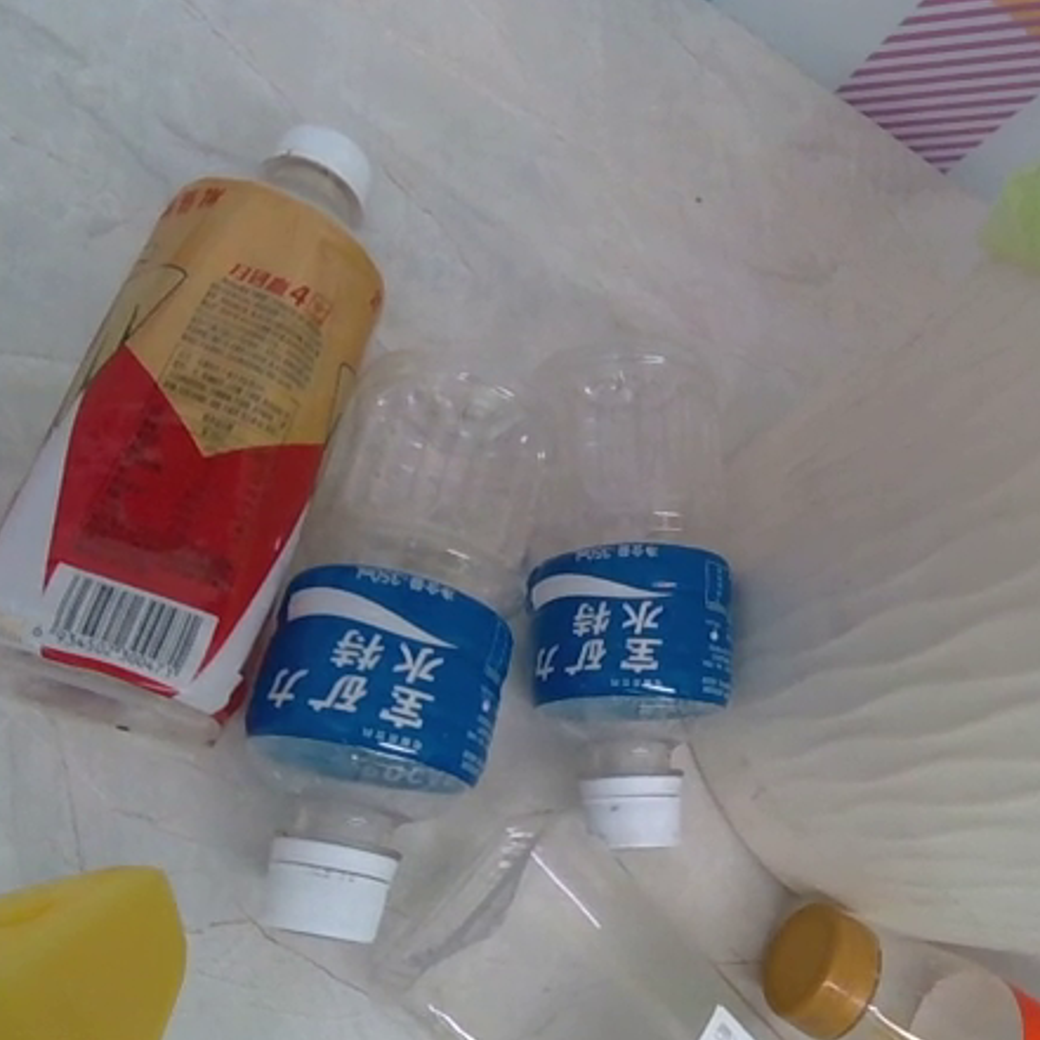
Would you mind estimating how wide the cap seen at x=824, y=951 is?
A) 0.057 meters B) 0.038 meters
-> B)
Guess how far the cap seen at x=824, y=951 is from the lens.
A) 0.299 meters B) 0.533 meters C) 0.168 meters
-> A)
